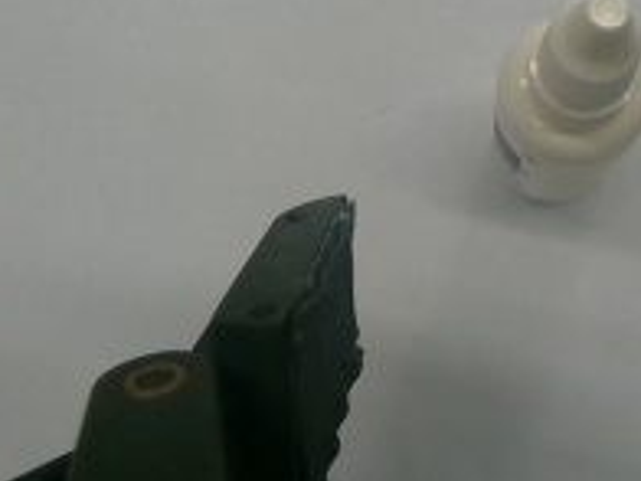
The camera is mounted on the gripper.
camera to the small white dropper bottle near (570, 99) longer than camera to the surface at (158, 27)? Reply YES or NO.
NO
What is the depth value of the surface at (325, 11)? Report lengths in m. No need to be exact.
about 0.20 m
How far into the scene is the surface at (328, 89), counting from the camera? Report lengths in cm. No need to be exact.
about 19 cm
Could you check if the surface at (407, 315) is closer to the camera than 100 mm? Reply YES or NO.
NO
